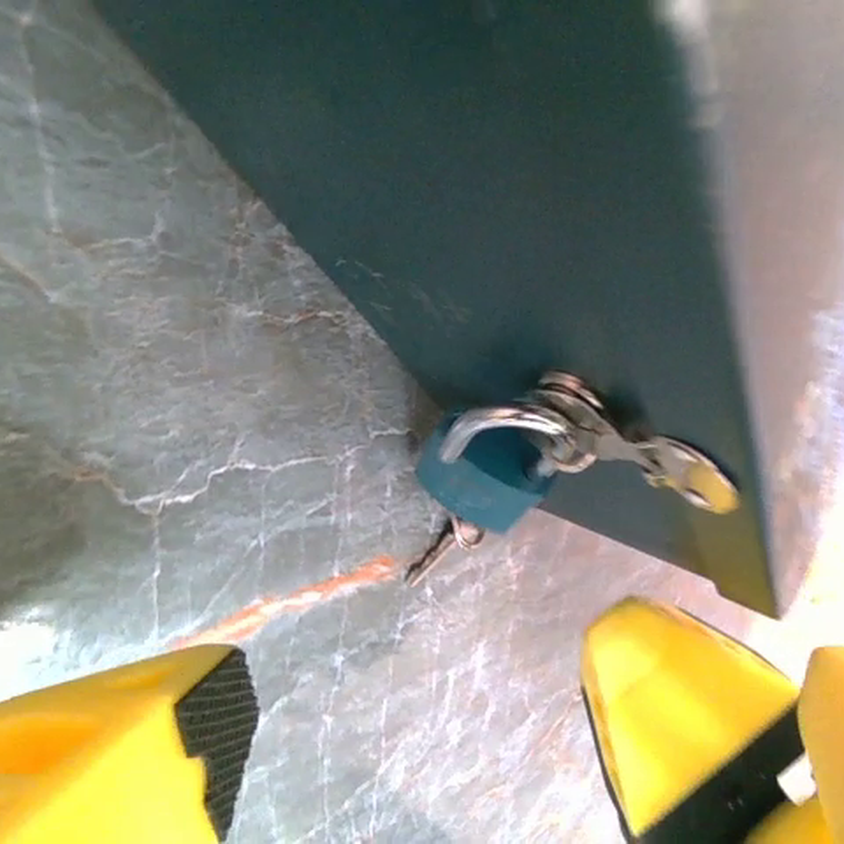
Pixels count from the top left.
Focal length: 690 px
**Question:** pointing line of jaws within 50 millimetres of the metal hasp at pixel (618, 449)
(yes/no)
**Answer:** Yes

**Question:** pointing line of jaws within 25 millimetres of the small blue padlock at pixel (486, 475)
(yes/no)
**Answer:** Yes

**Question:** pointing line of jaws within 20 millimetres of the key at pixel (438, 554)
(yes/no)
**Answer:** No

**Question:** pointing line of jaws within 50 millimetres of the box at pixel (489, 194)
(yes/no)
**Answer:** No

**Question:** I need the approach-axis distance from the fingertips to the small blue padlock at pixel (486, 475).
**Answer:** 3.9 centimetres

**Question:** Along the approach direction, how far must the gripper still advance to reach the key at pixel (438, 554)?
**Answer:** 6.9 centimetres

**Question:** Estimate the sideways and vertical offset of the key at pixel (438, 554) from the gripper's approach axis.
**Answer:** Left 2.1 centimetres / down 3.1 centimetres

